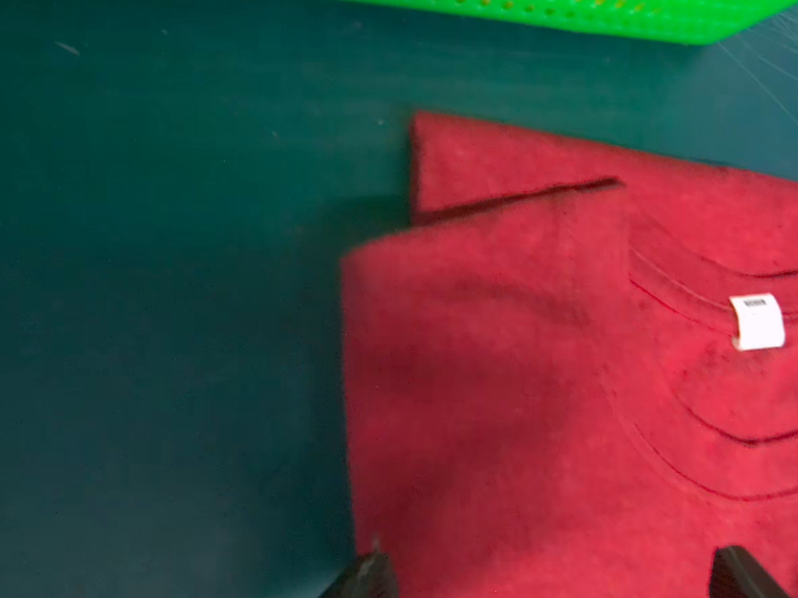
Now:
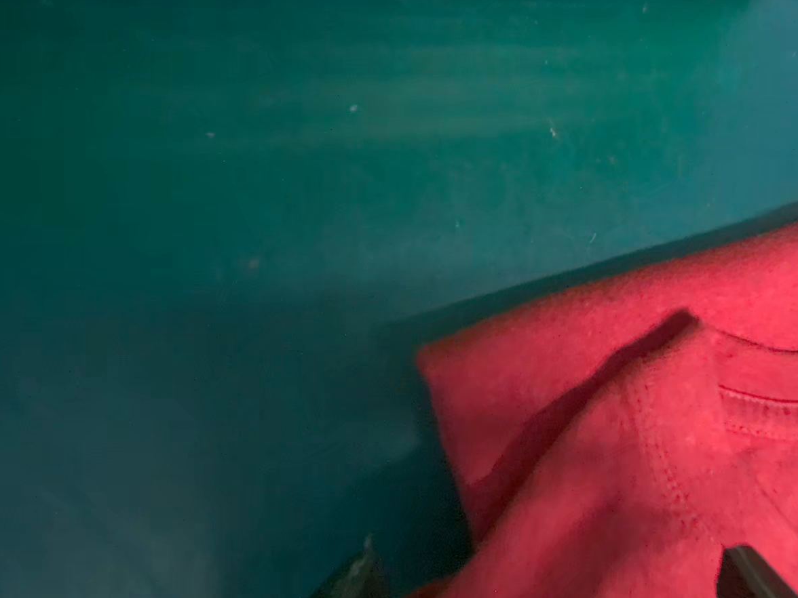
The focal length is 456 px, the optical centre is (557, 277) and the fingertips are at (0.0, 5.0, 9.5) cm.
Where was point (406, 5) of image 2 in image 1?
[424, 48]
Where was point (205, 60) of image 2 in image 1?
[273, 80]
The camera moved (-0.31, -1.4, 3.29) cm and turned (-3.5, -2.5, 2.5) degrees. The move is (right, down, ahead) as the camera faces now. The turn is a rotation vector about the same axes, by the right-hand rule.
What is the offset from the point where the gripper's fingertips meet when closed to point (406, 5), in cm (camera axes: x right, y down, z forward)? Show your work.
Match in image 1: (424, 48)
Lens distortion: small
Without the rotation = (424, 48) rotated by (3.5, 2.5, -2.5) degrees = (431, 21)
Shift in x = 431 - 406 = 25 px
Pixels from centre = 431 - 557 = -126 px
Depth = (focal length · move right - pixels from centre · move ahead) / shift = (456 · (-0.31) - (-126) · 3.29) / 25 = (-141.36 - (-414.54)) / 25 = 273.18 / 25 = 10.9 cm
Right of the camera ≈ -3.7 cm
Down from the camera ≈ -6.1 cm
From the fingertips = (right, down, depth) - fingertips = (-3.7, -6.1, 10.9) - (0.0, 5.0, 9.5) = (-3.7, -11.1, 1.4) cm
If I closed now, would that point be between the fingertips? no
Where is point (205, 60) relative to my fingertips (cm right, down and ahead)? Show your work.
Match in image 1: (273, 80)
Lens distortion: small
Without the rotation = (273, 80) rotated by (3.5, 2.5, -2.5) degrees = (284, 64)
Shift in x = 284 - 205 = 79 px
Pixels from centre = 284 - 557 = -273 px
Depth = (focal length · move right - pixels from centre · move ahead) / shift = (456 · (-0.31) - (-273) · 3.29) / 79 = (-141.36 - (-898.17)) / 79 = 756.81 / 79 = 9.6 cm
Right of the camera ≈ -7.4 cm
Down from the camera ≈ -4.3 cm
From the fingertips = (right, down, depth) - fingertips = (-7.4, -4.3, 9.6) - (0.0, 5.0, 9.5) = (-7.4, -9.3, 0.1) cm
If I closed now, would that point be between the fingertips? no
